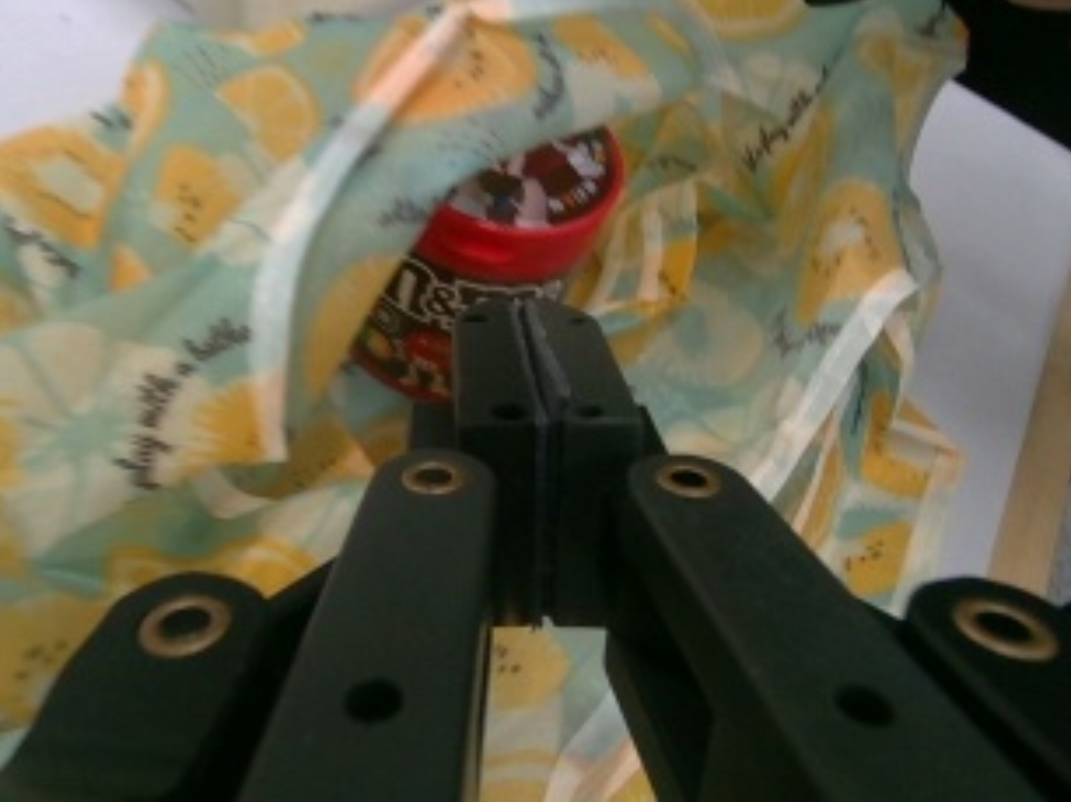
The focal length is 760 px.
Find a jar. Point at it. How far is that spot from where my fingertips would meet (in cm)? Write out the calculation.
Where the fingertips would meet: pixel (499, 348), depth: about 10.8 cm
Jar: pixel (505, 243), depth: about 16.9 cm
Forward = object depth - fingertip depth = 16.9 - 10.8 = 6.1 cm
Right of the fingertips: about 0.4 cm
Down from the fingertips: about -2.6 cm
Total distance = sqrt(forward^2 + right^2 + down^2) = sqrt(6.1^2 + 0.4^2 + (-2.6)^2) = 6.6 cm
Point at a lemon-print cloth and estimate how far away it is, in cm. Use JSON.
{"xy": [75, 418], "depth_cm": 12.0}
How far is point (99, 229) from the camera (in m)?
0.195
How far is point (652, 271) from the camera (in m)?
0.234
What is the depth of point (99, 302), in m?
0.135
